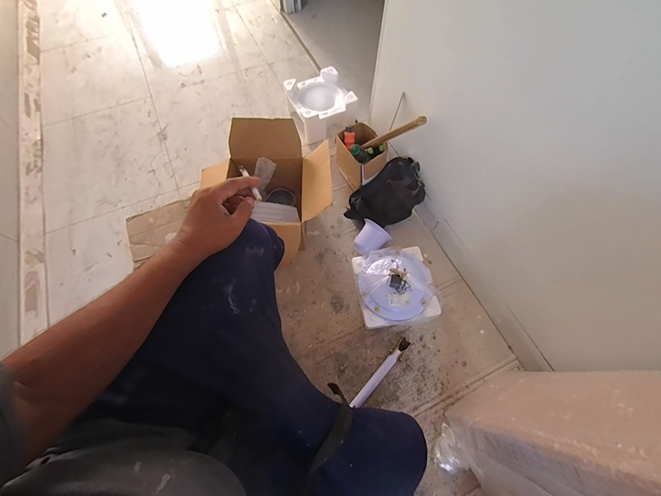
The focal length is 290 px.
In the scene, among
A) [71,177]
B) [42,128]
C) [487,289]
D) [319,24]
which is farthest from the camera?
[319,24]

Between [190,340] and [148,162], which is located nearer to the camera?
[190,340]

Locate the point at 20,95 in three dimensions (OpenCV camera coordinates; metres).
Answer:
(-1.217, -0.597, 1.135)

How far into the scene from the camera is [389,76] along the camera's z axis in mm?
781

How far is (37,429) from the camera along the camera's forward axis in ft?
0.923

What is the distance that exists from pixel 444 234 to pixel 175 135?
3.303 ft

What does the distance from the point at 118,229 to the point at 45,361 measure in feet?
2.445

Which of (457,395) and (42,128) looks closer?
(457,395)

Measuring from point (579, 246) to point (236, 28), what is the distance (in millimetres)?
1576

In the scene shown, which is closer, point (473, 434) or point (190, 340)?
point (190, 340)

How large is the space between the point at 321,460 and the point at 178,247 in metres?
0.360

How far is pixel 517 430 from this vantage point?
430 mm

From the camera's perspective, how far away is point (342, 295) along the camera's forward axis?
31.96 inches

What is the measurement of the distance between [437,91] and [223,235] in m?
0.630

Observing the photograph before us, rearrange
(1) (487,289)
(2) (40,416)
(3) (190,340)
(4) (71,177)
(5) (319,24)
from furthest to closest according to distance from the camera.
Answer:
(5) (319,24) > (4) (71,177) > (1) (487,289) > (3) (190,340) > (2) (40,416)

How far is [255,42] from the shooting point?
1.299 meters

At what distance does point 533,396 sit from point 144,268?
65.0 cm

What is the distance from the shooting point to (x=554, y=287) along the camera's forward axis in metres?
0.621

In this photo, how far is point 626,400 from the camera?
0.377 meters

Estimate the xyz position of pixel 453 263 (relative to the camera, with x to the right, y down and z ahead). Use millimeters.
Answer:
(357, 47, 839)

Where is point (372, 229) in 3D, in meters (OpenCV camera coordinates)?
(0.121, -0.052, 0.823)

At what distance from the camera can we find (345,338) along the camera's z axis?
0.760 m

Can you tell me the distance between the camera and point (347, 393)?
0.705 m
